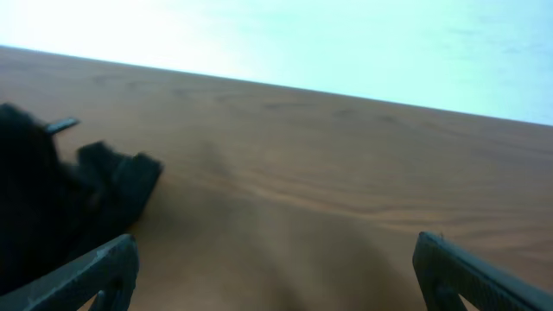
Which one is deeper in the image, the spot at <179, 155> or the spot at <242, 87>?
spot at <242, 87>
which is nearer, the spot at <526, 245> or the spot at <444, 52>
spot at <526, 245>
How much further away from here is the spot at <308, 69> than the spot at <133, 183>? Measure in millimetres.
255
